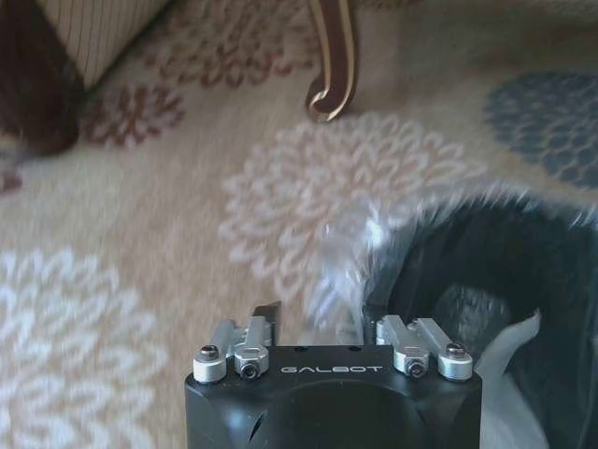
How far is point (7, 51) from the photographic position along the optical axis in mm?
550

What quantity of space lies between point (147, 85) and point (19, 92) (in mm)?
298

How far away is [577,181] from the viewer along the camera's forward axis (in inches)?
24.15

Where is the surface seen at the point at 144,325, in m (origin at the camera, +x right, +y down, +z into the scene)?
(-0.206, 0.125, 0.482)

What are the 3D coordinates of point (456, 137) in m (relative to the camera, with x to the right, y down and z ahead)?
(0.291, -0.174, 0.690)

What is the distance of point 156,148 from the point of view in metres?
0.70

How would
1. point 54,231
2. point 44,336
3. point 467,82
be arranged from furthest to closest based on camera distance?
point 467,82
point 54,231
point 44,336

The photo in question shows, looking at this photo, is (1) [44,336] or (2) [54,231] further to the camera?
(2) [54,231]

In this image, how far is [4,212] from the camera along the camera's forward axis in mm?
611

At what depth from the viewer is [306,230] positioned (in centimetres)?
56.9

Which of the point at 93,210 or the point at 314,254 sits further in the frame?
the point at 93,210

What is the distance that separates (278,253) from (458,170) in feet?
1.14

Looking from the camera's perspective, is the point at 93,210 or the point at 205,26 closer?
the point at 93,210

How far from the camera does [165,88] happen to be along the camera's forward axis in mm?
831

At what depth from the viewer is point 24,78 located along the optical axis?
0.58 meters

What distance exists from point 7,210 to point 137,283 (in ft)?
0.99

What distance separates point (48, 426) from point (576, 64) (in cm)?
117.1

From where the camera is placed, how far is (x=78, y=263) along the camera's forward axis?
1.790 ft

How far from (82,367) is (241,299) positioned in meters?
0.21

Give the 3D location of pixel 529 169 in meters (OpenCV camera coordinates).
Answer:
(0.394, -0.105, 0.634)

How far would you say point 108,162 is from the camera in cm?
68.3

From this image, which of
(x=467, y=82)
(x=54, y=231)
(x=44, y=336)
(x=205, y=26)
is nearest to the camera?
(x=44, y=336)

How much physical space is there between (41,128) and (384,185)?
1.974 feet
